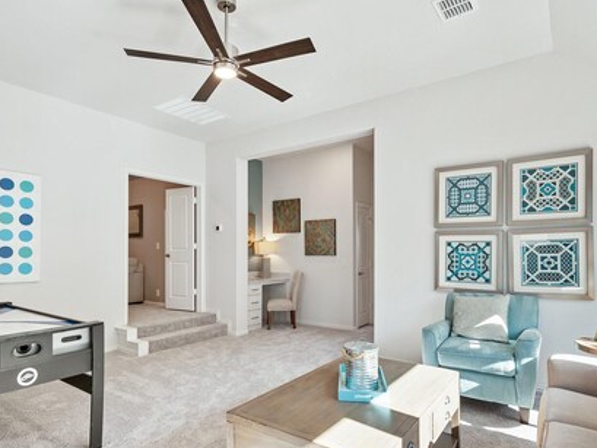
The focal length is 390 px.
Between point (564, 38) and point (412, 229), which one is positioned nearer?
point (564, 38)

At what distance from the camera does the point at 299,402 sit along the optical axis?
73.1 inches

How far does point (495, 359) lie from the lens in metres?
2.75

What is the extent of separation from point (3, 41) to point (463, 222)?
419cm

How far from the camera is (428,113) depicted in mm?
4027

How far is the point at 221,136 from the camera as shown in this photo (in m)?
5.71

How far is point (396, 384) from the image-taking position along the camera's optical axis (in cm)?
208

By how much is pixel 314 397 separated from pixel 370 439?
0.46 m

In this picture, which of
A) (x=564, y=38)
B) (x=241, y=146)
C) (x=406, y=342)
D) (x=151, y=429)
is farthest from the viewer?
(x=241, y=146)

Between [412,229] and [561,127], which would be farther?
[412,229]

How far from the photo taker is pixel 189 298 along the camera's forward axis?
19.4ft

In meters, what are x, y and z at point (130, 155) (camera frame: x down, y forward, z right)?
(-0.87, 5.03, -2.15)

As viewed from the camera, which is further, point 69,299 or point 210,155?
point 210,155

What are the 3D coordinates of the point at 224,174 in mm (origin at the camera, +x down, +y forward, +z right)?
(-718, 5811, -1100)

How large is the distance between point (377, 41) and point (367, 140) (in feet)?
9.48

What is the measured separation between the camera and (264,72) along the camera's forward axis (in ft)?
12.3

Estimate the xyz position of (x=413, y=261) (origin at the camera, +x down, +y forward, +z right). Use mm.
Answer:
(393, 4013, 1166)

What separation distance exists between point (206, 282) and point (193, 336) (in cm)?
102

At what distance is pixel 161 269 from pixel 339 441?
6370 millimetres

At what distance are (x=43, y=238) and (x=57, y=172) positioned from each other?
73 centimetres

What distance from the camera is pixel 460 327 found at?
10.6 ft

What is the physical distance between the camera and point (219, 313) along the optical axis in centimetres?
574

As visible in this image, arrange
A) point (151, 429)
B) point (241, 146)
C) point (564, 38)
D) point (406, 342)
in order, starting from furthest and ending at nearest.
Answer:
point (241, 146) > point (406, 342) > point (564, 38) > point (151, 429)
